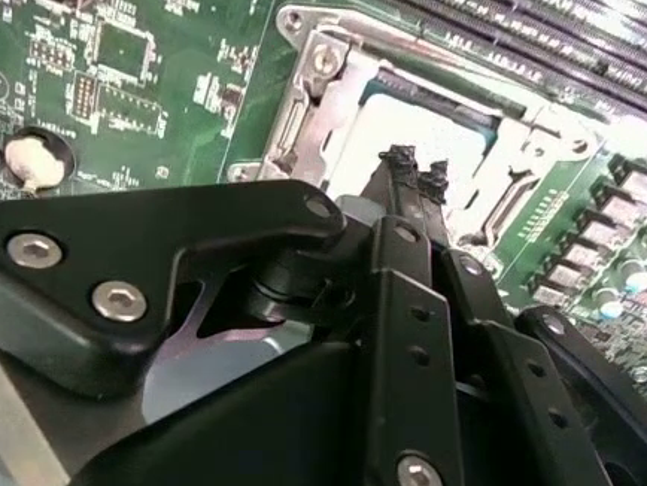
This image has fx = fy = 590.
Find the distance between the cover near (312, 100) and the camera.
(1) 9.8 cm
(2) 2.9 cm
(3) 5.4 cm
(4) 17.8 cm
4
Along the viewing direction, how far away is the surface at (376, 212)?
(1) 6.9 cm
(2) 53.4 cm
(3) 13.7 cm
(4) 27.1 cm
3
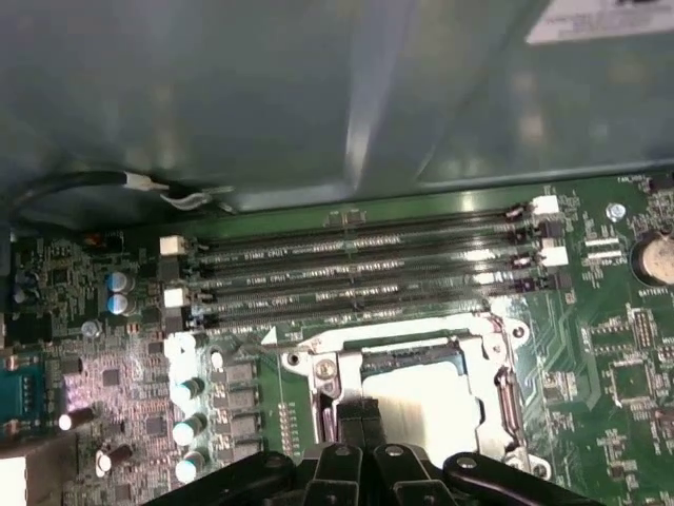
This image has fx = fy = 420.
Find the distance between the motherboard near (621, 349) and the camera.
(1) 34.5 cm
(2) 17.5 cm
2
Along the viewing direction, how far away is the surface at (30, 481)?
(1) 13.9 cm
(2) 26.5 cm
1
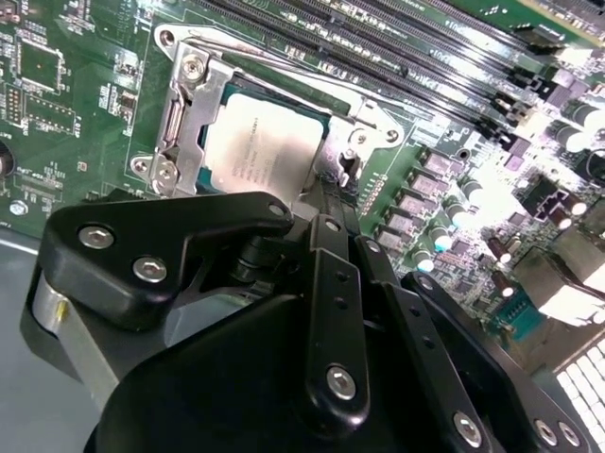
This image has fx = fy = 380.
Find the distance between the shiny cpu cover near (263, 143) and the camera.
(1) 14.9 cm
(2) 7.5 cm
1
Along the viewing direction, how far away is the glossy green circuit board near (56, 141)?
(1) 54.3 cm
(2) 16.1 cm
(3) 29.6 cm
2
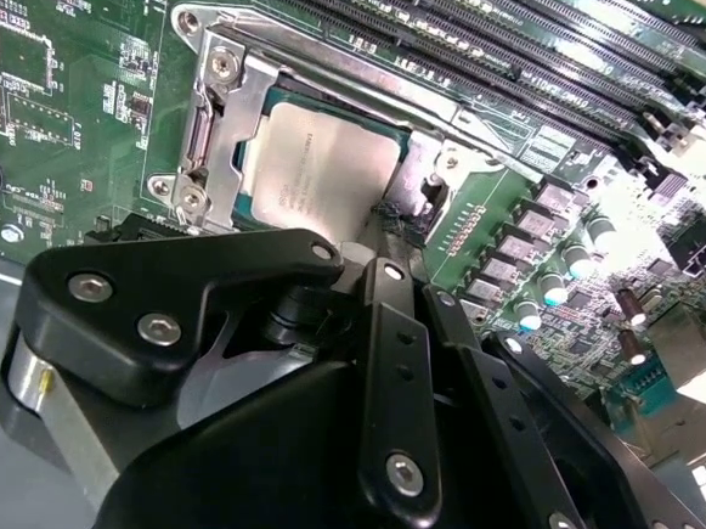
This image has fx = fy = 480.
Find the distance between the silvery cpu cover near (212, 118) and the camera.
(1) 9.1 cm
(2) 14.0 cm
2
Along the viewing direction, how far away is the surface at (62, 141)?
(1) 46.4 cm
(2) 27.0 cm
(3) 15.7 cm
(4) 79.8 cm
3
